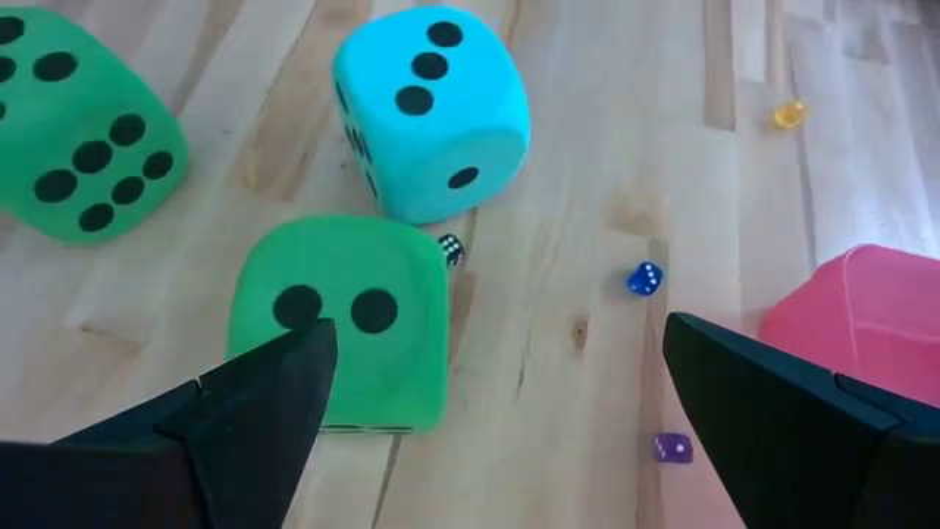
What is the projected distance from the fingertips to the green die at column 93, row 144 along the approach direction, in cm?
~11.8 cm
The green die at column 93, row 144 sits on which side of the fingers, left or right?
Left
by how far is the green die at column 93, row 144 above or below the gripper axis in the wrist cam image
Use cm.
Up by 3.1 cm
